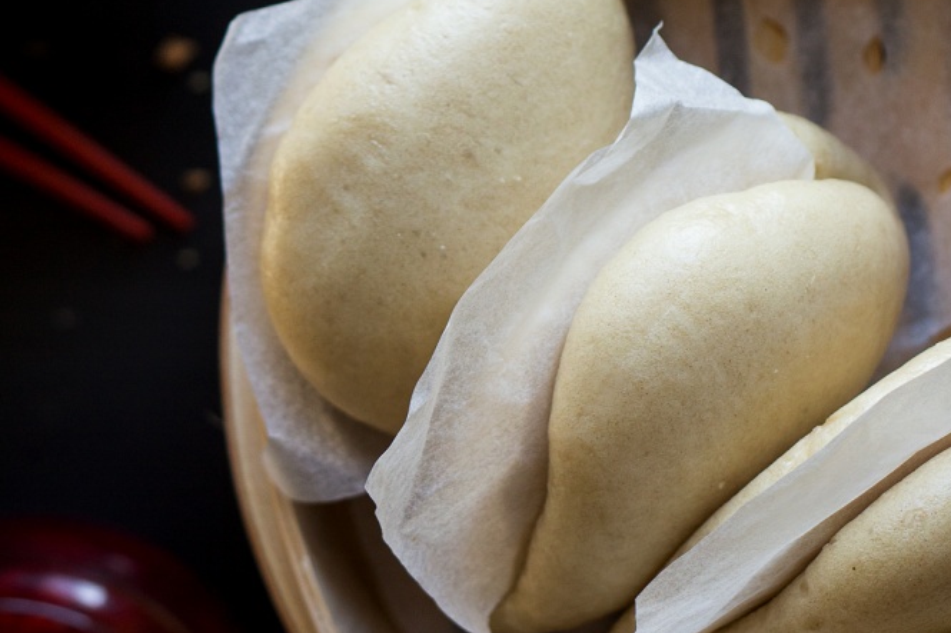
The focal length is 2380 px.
Work out how far the folded bao bun at <441, 147> is from the camera's viewpoint. I need it in mm. Roughly is fine. Digits only.
427
Work out how far the white parchment paper strip at <526, 320> is from the camera's viewpoint. I need it in mm. Roughly is fine. Digits only.
423
Work out how far pixel <641, 346> is from the camera's viewpoint. I need it in mm. Roughly is fine. Digits only.
407
Work out how far pixel <752, 285> is from the camera's viewpoint. I need it in mm. Roughly is fine. Digits only.
410
